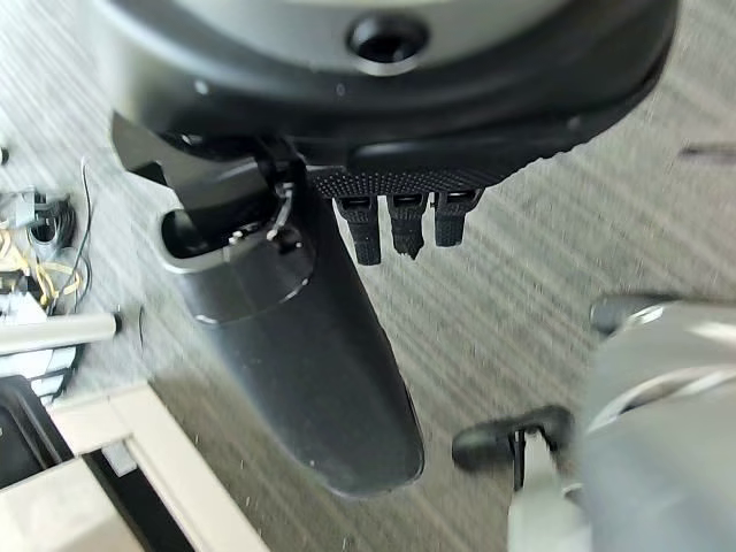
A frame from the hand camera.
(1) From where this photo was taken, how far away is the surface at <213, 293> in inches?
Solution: ~2.5 inches.
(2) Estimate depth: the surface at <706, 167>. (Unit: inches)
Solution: ~19.3 inches.
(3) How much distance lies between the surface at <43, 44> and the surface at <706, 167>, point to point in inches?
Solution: ~65.1 inches.
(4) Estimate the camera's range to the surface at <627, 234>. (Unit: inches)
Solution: ~20.6 inches.
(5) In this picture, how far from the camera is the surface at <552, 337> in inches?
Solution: ~21.9 inches.
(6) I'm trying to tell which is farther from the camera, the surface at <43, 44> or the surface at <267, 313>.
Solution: The surface at <43, 44>.
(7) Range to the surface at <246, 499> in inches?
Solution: ~29.6 inches.
